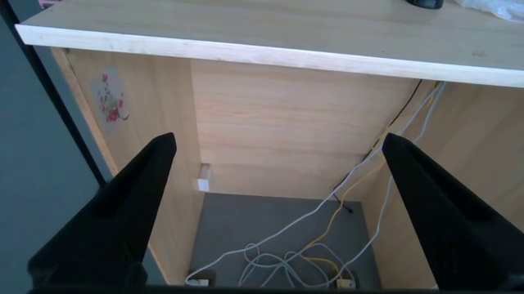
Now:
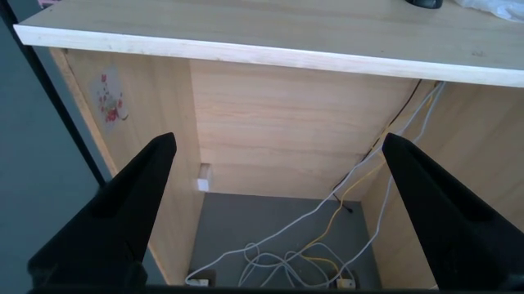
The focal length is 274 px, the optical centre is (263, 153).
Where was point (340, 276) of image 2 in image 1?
[340, 276]
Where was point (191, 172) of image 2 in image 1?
[192, 172]
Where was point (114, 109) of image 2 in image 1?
[115, 109]
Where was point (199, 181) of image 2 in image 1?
[199, 181]
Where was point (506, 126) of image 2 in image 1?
[506, 126]
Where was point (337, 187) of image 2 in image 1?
[337, 187]
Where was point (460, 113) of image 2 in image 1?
[460, 114]
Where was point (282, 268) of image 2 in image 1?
[282, 268]
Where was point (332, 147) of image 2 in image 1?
[332, 147]
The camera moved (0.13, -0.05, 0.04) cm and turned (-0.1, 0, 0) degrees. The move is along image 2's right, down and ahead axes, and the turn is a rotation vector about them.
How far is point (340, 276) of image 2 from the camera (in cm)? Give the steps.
In image 1: (340, 276)
Lens distortion: small
Corrected for the turn = (340, 276) rotated by (0.1, 0, 0) degrees = (340, 275)
Parallax in y = 275 - 276 = -1 px, too small to triangulate
Depth by eye ~ 102.7 cm
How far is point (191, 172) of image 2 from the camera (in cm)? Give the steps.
In image 1: (192, 172)
Lens distortion: small
Corrected for the turn = (192, 172) rotated by (0.1, 0, 0) degrees = (192, 172)
Parallax in x = 192 - 191 = 1 px, too small to triangulate
Depth by eye ~ 91.7 cm
